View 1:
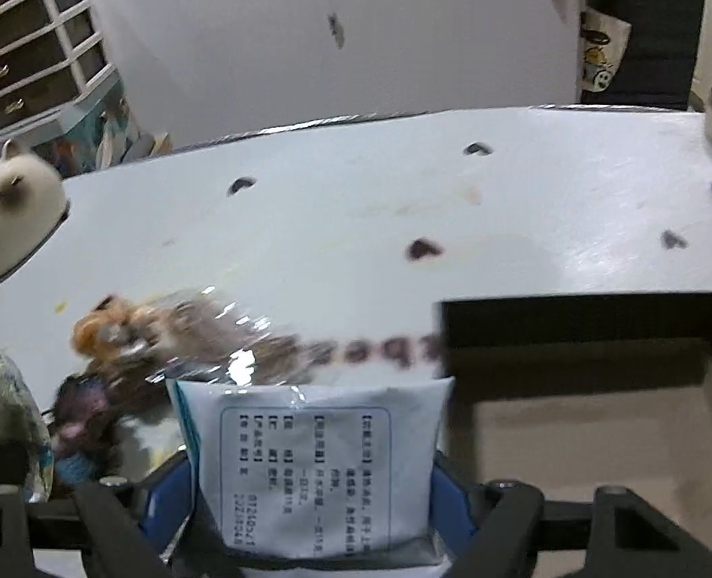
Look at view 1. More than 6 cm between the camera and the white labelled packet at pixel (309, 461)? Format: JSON {"result": true}
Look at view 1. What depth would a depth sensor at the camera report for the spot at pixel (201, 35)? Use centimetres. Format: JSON {"result_cm": 104.3}
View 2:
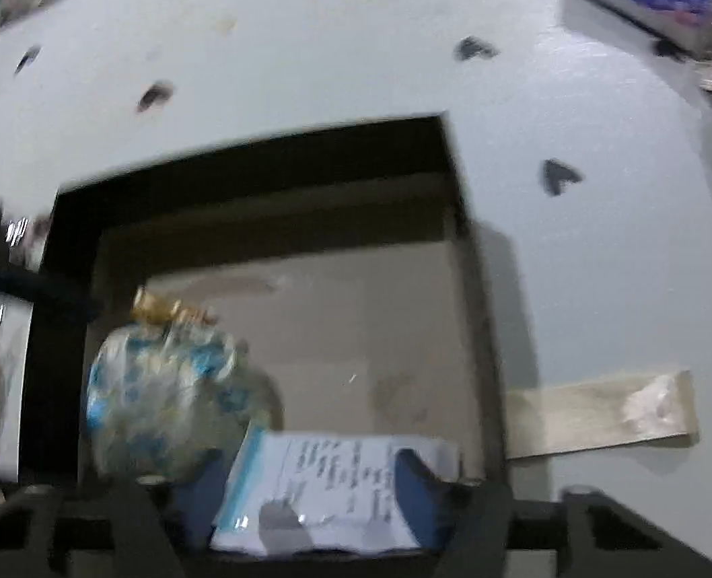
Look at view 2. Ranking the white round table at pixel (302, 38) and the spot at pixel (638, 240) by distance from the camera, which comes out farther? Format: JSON {"result": "white round table at pixel (302, 38)"}
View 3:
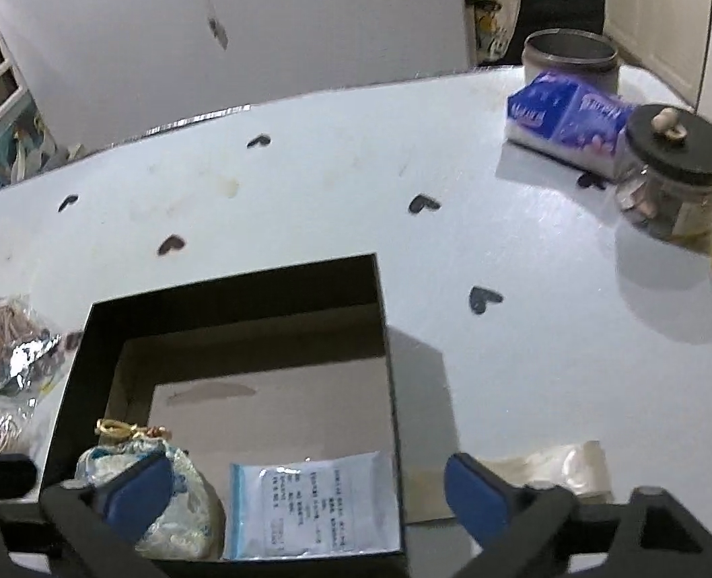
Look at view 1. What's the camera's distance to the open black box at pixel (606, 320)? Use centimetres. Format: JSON {"result_cm": 27.8}
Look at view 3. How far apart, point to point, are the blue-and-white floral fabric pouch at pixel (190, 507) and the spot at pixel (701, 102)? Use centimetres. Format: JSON {"result_cm": 215.2}
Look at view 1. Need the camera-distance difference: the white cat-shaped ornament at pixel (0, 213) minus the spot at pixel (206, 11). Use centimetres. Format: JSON {"result_cm": -53.7}
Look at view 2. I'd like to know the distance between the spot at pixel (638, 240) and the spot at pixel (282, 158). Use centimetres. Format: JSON {"result_cm": 19.3}
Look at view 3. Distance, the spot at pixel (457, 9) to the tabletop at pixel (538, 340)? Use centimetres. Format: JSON {"result_cm": 103.5}
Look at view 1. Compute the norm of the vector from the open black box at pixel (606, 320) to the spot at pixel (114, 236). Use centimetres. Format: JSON {"result_cm": 48.0}
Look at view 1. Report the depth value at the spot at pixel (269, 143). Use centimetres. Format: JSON {"result_cm": 58.6}
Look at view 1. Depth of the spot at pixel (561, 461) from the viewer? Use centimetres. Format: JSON {"result_cm": 26.9}
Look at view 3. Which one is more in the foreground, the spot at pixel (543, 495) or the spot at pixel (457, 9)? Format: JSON {"result": "spot at pixel (543, 495)"}
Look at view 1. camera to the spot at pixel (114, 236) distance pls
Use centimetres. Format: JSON {"result_cm": 50.4}
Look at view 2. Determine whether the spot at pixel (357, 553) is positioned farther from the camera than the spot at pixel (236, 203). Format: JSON {"result": false}
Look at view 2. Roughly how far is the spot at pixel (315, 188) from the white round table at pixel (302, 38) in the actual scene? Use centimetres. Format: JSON {"result_cm": 16.3}
